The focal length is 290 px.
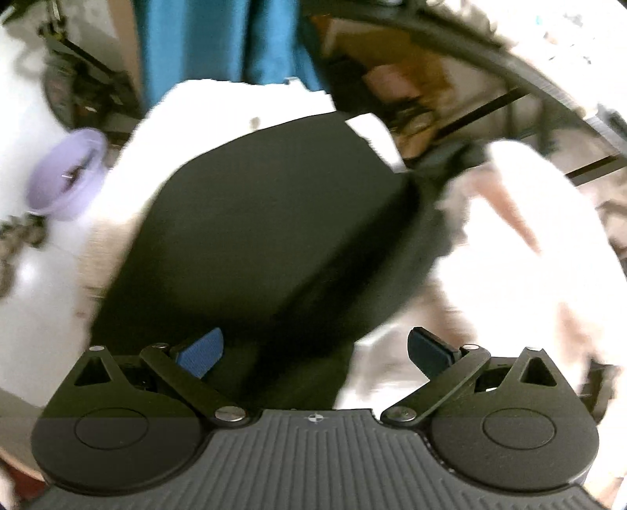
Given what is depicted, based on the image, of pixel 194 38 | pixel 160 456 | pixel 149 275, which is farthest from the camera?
pixel 194 38

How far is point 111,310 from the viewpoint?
0.644 feet

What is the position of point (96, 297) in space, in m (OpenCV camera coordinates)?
(-0.206, 0.035, 0.214)

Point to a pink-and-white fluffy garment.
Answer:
(540, 243)

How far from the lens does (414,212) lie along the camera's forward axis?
0.247 metres

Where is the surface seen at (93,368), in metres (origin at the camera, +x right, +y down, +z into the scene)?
(-0.070, 0.035, 0.067)

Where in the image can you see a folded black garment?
[274, 219]

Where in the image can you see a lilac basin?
[66,176]

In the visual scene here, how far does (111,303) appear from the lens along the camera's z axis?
19.8cm

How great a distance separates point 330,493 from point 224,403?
3.6 centimetres

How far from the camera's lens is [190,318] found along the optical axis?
197 mm

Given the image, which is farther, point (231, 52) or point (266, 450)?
point (231, 52)

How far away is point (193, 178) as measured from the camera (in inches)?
8.27

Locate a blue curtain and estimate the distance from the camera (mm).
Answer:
(220, 39), 272 mm

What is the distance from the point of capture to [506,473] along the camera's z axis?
35mm

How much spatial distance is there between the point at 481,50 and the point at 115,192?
0.527 metres

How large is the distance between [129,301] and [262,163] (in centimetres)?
15.7

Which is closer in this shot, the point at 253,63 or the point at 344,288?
the point at 344,288

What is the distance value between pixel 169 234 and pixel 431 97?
0.752 meters

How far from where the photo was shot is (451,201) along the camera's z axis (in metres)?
0.293

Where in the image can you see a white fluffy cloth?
[220,105]

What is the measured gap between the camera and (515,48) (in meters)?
0.304
